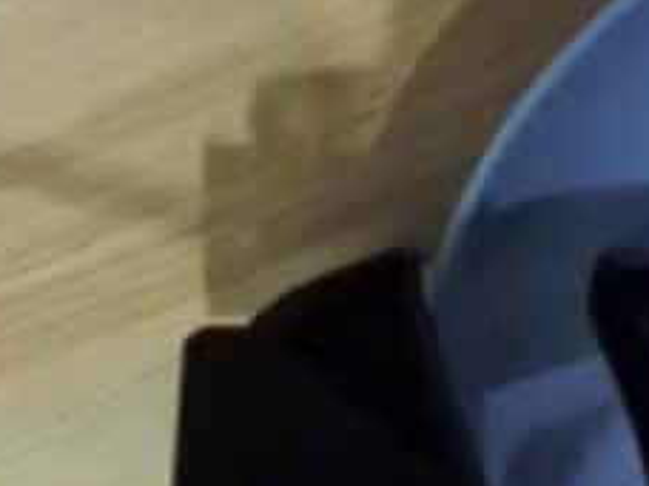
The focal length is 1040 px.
How far do you reckon the spot at pixel 29,69 is from the spot at pixel 138,49, in metres? Number only.
0.020
camera to the spot at pixel 123,407 distance pls
Give it in metres. Number only.
0.222
Tell me the distance from the camera to the spot at pixel 29,69. Give it in metres. Number only.
0.181
Depth to the spot at pixel 120,351, please. Give it in metres. Number only.
0.214
